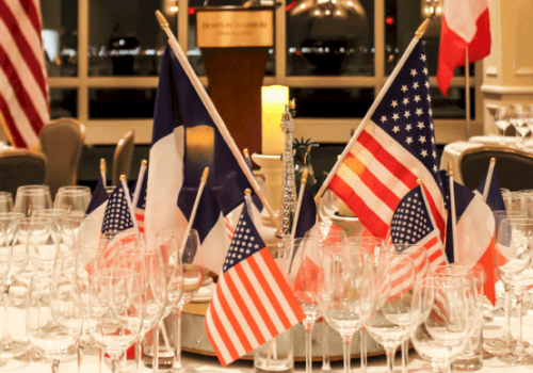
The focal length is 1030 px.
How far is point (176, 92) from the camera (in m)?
2.136
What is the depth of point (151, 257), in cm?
170.7
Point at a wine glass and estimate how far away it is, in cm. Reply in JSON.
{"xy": [32, 199], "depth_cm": 236.1}
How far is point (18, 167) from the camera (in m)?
3.337
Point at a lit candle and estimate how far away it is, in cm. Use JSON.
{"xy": [273, 118], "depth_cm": 232.8}
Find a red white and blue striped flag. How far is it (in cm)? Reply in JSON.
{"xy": [393, 151], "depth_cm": 212.2}
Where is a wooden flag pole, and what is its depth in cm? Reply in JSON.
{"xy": [213, 115], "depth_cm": 210.7}
